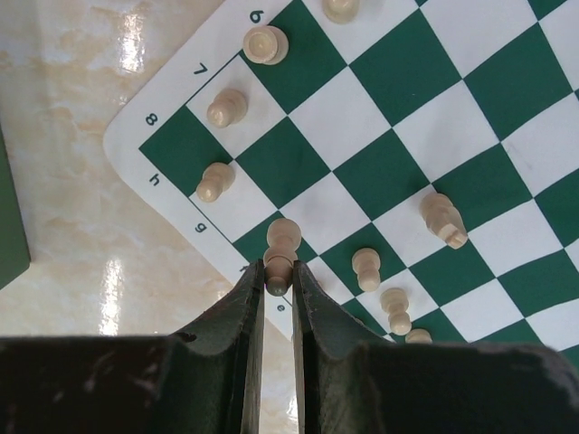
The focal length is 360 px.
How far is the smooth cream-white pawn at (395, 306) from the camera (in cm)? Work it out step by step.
Actual span ≈ 2.8 cm
Edge pixels: (389, 289), (407, 333)
Span in the image = √((407 − 389)² + (333 − 289)²) = 48 px
Distance = focal length × actual span ÷ span in the image = 360 × 2.8 ÷ 48 = 21.0 cm
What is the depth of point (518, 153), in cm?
17.5
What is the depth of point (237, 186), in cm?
19.7
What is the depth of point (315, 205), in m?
0.198
